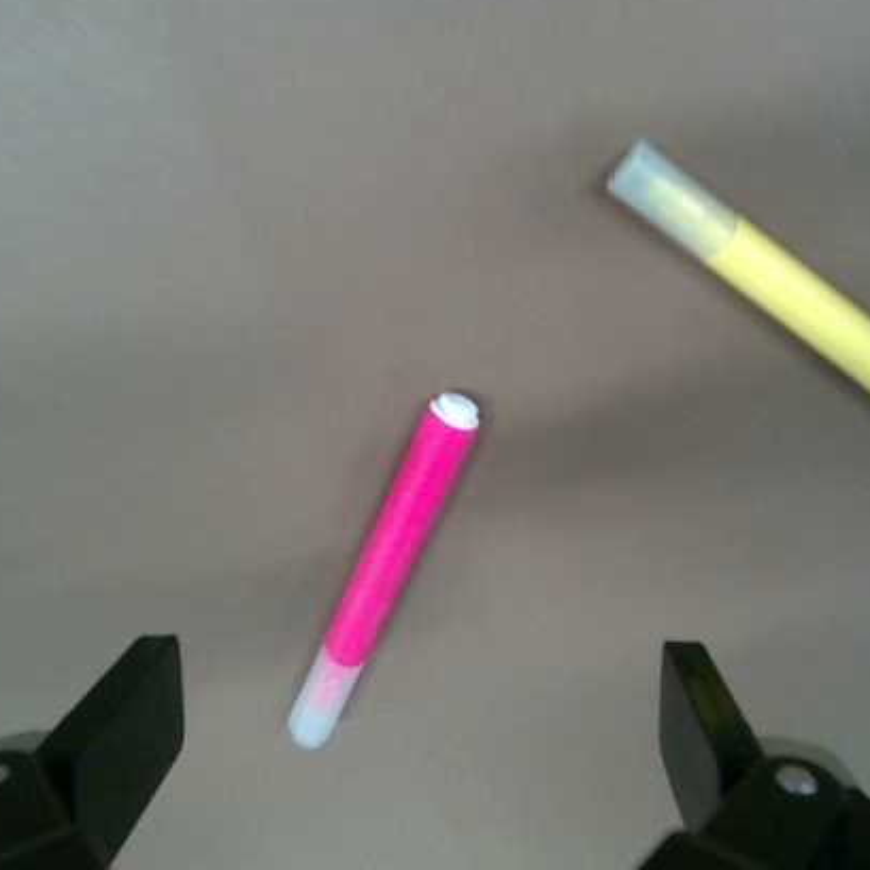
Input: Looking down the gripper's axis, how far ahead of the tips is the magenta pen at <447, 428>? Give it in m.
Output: 0.087 m forward.
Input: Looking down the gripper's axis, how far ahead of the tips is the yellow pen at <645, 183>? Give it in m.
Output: 0.075 m forward.
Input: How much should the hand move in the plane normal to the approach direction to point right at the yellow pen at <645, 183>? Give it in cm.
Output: Go 5.6 cm right and 10.1 cm up.
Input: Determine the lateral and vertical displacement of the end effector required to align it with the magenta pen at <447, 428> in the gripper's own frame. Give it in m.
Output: Shift 0.001 m right and 0.030 m up.
